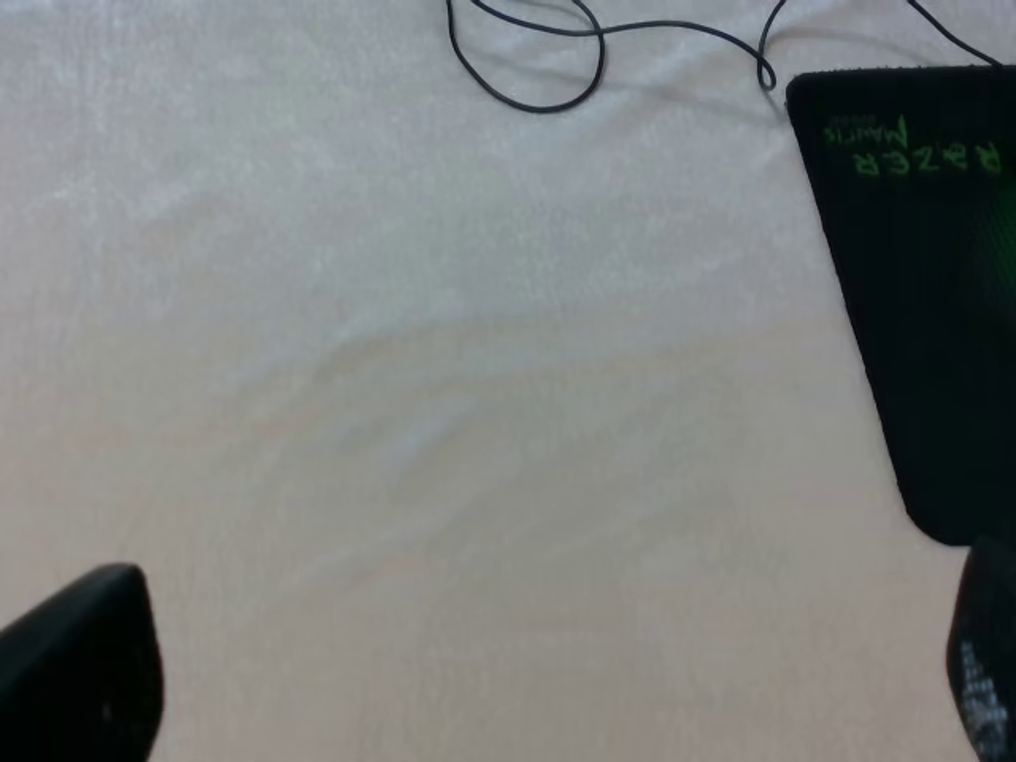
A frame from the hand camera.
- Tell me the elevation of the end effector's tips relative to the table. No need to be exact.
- 21 centimetres
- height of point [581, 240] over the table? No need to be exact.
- 0 centimetres
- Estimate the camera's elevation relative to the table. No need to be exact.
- 34 centimetres
